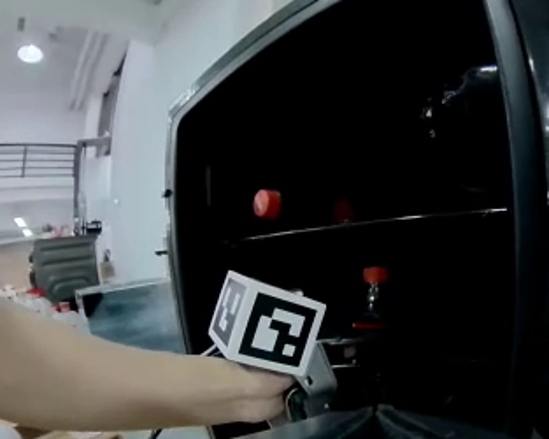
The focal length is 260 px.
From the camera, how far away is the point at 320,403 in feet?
0.635

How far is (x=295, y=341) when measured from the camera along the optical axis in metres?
0.199

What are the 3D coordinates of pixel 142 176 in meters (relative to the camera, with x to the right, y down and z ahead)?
(-0.939, -0.316, 1.993)

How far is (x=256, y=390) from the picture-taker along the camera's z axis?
0.197 metres

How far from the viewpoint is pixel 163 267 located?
1653mm

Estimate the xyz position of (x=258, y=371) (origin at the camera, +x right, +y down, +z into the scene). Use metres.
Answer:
(-0.020, 0.122, 0.204)

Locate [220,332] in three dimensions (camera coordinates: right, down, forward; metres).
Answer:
(-0.049, 0.091, 0.219)

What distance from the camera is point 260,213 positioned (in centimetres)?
28.9

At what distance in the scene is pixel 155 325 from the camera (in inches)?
33.37

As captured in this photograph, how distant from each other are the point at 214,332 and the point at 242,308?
5.3cm

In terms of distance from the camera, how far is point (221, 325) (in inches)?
8.64

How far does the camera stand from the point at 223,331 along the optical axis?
8.39 inches

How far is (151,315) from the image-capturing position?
851mm
